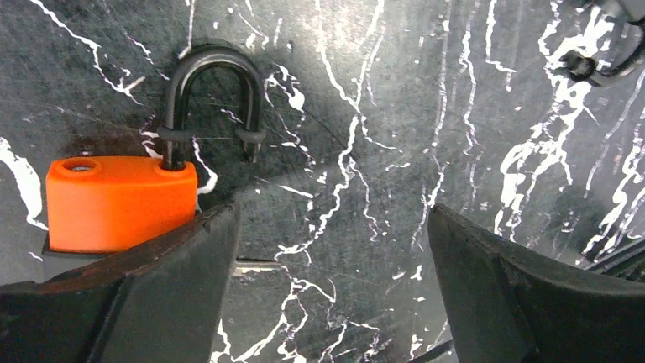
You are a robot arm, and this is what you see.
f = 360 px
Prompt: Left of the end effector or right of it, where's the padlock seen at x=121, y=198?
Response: left

